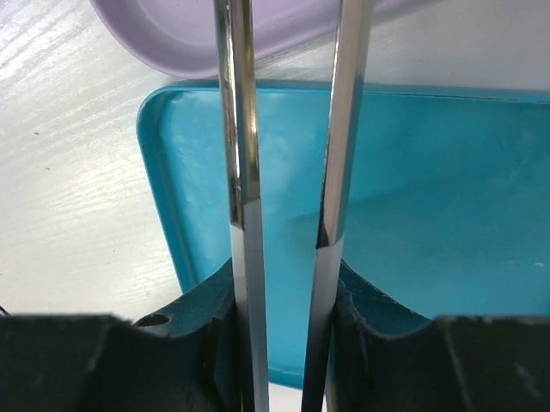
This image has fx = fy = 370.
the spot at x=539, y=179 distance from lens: 12.8 centimetres
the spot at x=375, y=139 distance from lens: 13.8 centimetres
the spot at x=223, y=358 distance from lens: 6.9 centimetres
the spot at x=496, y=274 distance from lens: 15.4 centimetres
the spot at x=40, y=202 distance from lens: 21.9 centimetres
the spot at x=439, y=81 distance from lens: 12.2 centimetres
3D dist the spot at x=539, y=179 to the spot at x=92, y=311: 28.1 centimetres
